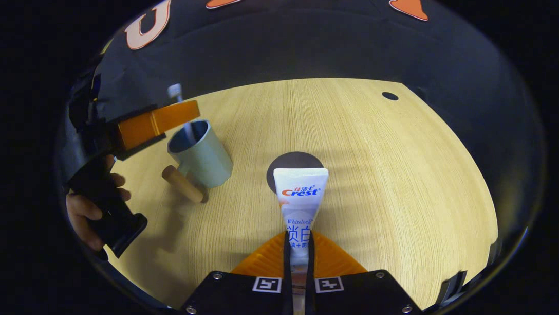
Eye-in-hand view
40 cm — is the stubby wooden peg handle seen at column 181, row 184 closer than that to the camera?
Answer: yes
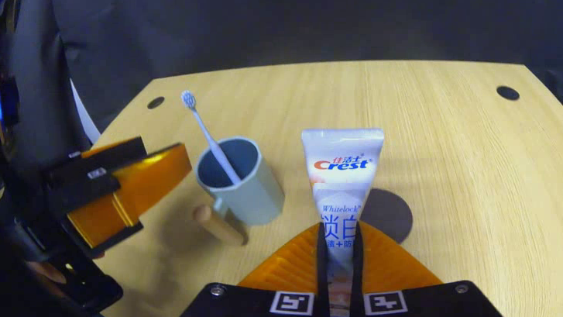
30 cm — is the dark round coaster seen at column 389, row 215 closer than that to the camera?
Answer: yes
